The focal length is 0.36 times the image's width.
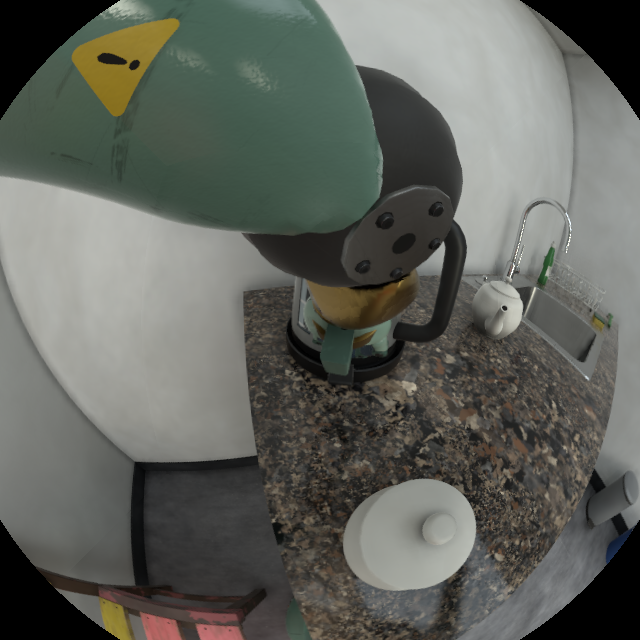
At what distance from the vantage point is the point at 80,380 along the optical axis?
426 mm

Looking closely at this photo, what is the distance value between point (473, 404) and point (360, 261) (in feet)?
0.983

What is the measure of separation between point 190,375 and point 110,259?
374 millimetres

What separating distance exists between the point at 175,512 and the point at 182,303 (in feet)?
3.373

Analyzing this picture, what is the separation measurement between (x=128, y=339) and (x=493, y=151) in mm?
1191

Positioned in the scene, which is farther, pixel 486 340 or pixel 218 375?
pixel 218 375

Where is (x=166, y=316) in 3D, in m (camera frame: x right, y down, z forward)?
(-0.356, -0.008, 0.445)

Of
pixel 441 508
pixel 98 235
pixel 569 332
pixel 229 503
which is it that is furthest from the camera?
pixel 229 503

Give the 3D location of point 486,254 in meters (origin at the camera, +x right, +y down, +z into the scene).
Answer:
(0.603, -0.237, 0.646)

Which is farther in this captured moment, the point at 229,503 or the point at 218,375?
the point at 229,503

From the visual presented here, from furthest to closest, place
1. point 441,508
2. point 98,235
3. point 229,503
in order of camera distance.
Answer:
point 229,503 → point 98,235 → point 441,508

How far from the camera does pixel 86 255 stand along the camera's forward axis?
295 millimetres

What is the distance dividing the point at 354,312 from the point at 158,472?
1.371 m

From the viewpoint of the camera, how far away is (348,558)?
8.8 centimetres

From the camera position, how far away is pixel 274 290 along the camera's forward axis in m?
0.482

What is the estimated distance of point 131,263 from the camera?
354 mm

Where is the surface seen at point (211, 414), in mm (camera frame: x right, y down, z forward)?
(-367, 319, 663)

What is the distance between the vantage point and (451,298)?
212 mm

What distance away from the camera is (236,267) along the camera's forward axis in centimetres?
44.4

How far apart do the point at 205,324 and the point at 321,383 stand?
35.4 cm

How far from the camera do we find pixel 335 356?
0.363ft

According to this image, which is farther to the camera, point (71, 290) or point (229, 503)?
point (229, 503)

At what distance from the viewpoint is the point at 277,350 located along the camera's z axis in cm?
32.2
